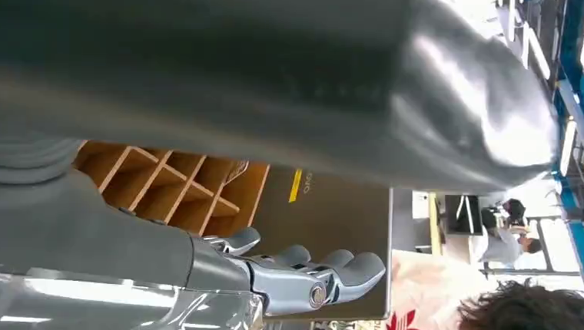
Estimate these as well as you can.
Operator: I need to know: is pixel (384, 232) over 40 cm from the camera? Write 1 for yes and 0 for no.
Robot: 0
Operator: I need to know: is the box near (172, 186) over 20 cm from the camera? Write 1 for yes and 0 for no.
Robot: 1
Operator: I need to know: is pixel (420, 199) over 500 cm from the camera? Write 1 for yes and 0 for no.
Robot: 0
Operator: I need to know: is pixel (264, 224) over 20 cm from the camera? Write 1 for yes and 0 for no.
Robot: 1
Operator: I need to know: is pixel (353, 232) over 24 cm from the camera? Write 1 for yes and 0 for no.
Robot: 1
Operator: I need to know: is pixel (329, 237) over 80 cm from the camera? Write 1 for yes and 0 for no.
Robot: 0
